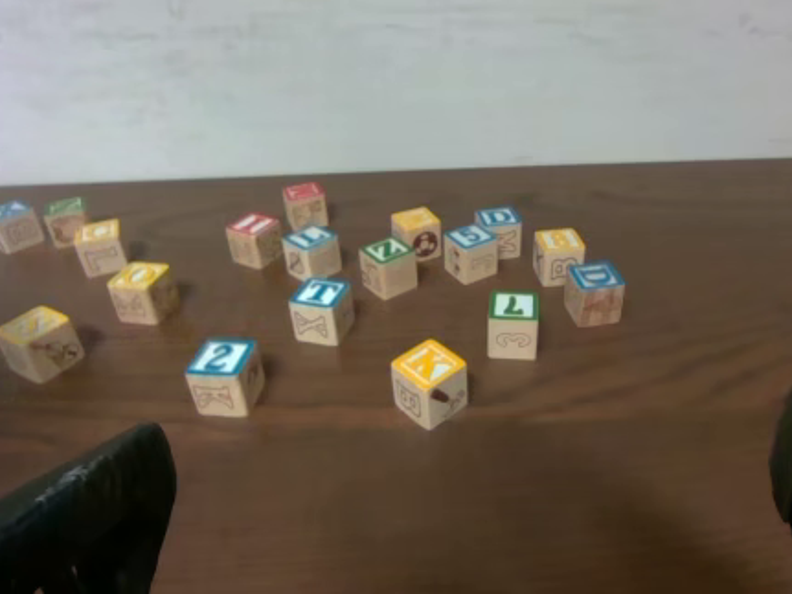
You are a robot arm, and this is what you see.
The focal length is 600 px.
To bring the tool in line with the wooden cube @ (430, 398), nudge it left.
To bring the tool in line with the block @ (39, 342), nudge it left.
In the pointing direction, the distance still to close between the jaws and the block @ (39, 342) is 8.5 in.
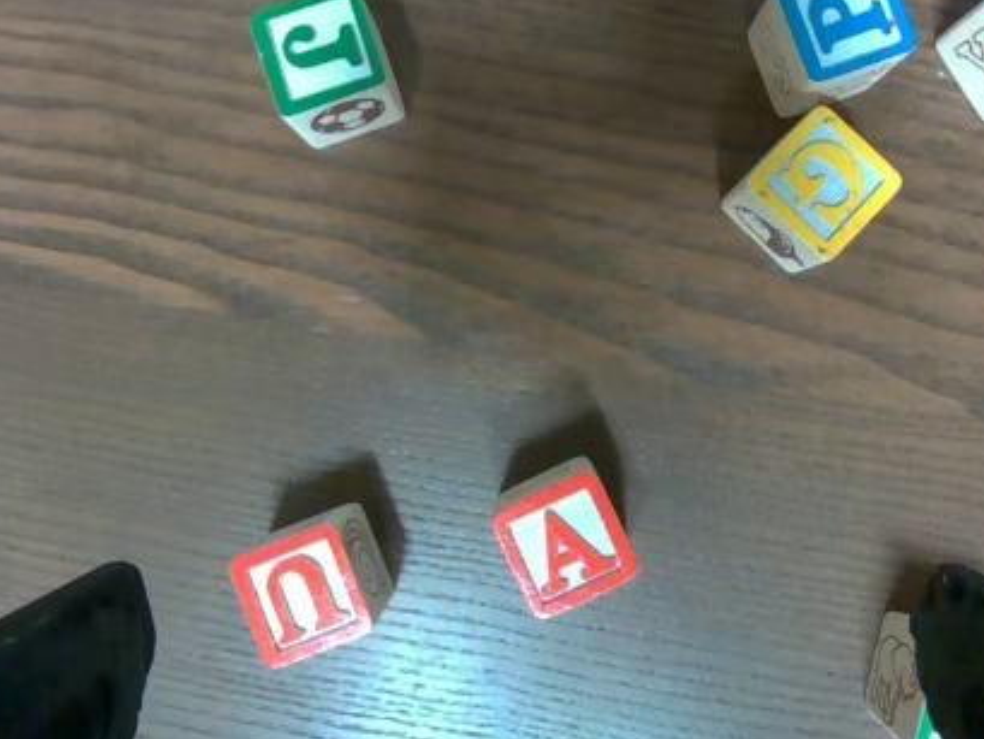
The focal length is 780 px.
To bring the tool in line with the wooden cube @ (313, 581), nudge it left.
In the pointing direction, the distance still to close between the jaws and the wooden cube @ (313, 581) is 3.2 in.
